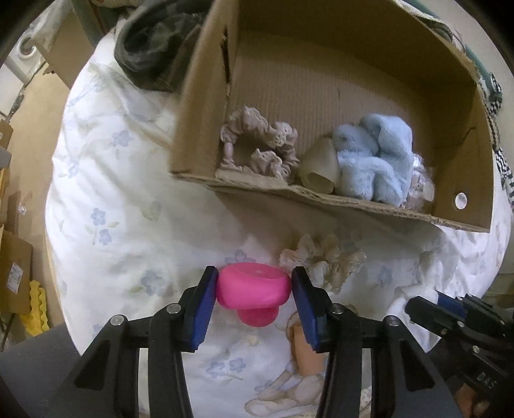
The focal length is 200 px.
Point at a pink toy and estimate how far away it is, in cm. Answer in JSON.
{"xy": [252, 287], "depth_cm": 10.1}
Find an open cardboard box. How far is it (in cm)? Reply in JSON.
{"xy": [205, 96], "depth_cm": 7.7}
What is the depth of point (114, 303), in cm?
12.4
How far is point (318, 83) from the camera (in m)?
0.15
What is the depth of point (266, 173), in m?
0.14
